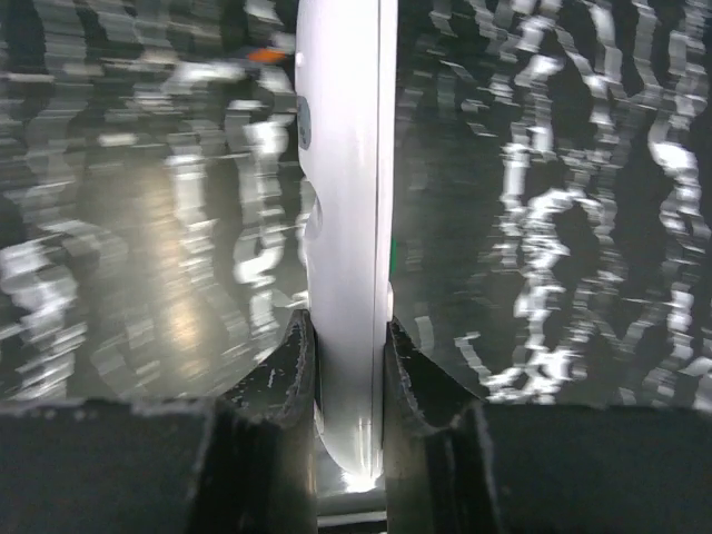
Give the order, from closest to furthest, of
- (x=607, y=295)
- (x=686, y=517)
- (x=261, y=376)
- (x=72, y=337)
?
(x=686, y=517), (x=261, y=376), (x=72, y=337), (x=607, y=295)

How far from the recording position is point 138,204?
0.243 metres

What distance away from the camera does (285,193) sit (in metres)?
0.250

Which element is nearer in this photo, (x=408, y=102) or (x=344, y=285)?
(x=344, y=285)

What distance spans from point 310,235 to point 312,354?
30mm

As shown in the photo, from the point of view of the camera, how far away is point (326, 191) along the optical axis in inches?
3.80

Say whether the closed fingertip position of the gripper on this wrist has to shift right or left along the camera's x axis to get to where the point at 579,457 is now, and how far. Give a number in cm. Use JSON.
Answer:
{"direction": "right", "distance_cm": 1.8}

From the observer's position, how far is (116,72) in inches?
8.75

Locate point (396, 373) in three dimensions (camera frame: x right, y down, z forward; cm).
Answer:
(0.8, 2.3, 9.8)

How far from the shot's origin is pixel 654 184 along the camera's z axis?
27.0 centimetres

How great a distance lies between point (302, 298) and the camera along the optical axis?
10.62 inches

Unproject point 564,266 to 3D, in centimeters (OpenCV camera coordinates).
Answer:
(13.2, -0.3, 28.1)

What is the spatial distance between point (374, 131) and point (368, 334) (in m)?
0.048

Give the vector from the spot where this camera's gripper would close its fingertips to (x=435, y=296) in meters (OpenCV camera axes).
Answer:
(0.050, -0.004, 0.129)

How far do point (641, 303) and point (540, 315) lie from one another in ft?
0.239

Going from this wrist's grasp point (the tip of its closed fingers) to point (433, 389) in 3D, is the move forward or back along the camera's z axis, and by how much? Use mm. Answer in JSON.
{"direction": "back", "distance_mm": 64}

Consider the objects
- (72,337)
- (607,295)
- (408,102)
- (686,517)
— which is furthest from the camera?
(607,295)

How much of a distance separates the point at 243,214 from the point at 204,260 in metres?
0.037

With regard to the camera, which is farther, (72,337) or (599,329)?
(599,329)

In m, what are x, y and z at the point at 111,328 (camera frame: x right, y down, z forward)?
(-0.152, 0.035, 0.264)

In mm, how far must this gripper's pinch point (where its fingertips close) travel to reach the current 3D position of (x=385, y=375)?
37

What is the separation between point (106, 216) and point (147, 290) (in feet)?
0.158

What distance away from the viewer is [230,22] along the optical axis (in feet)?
0.724

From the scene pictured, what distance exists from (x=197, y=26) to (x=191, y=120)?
0.152 ft

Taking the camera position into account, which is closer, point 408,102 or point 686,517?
point 686,517

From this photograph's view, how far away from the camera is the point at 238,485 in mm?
50

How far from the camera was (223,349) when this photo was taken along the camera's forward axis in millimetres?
276
